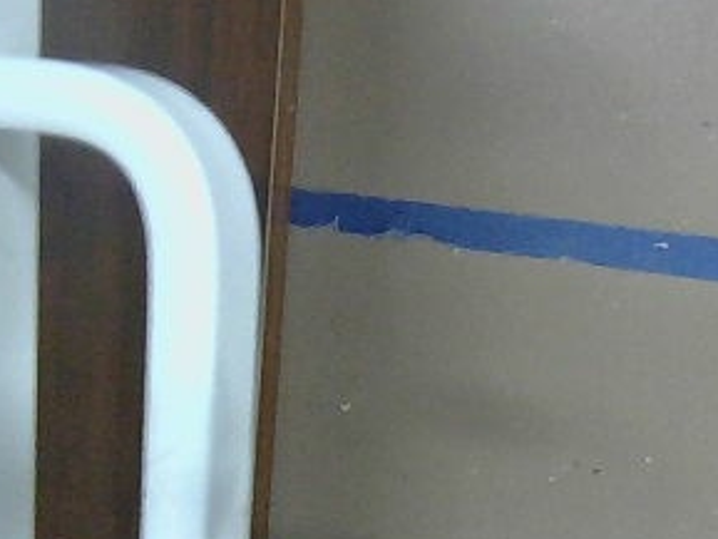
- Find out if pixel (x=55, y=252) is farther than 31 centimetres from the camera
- No.
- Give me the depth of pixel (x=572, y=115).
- 26.3 centimetres.
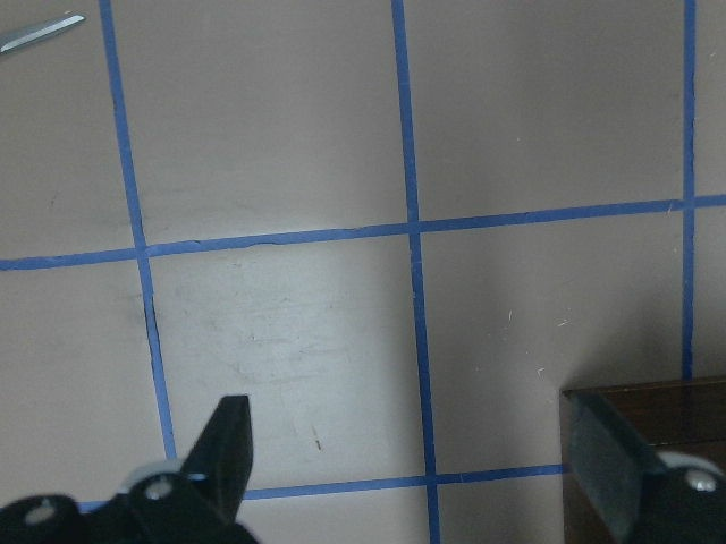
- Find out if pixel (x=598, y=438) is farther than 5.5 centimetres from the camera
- Yes.
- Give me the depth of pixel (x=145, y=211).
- 46.7 centimetres.
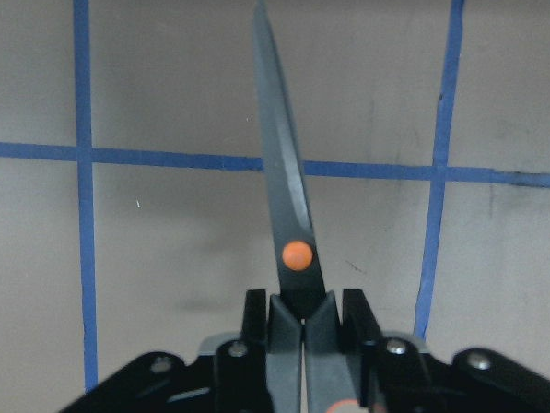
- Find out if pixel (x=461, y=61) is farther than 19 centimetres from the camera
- Yes.
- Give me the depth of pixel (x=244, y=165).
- 29.7 centimetres.
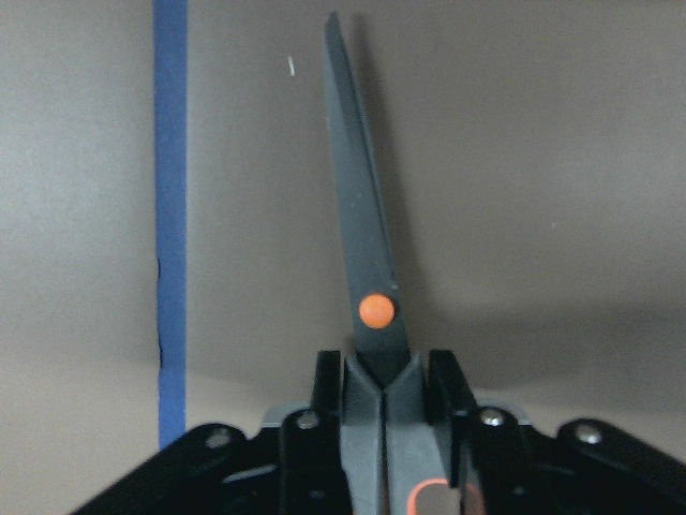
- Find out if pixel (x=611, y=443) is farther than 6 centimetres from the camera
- Yes.
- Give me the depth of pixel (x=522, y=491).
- 8.6 centimetres.
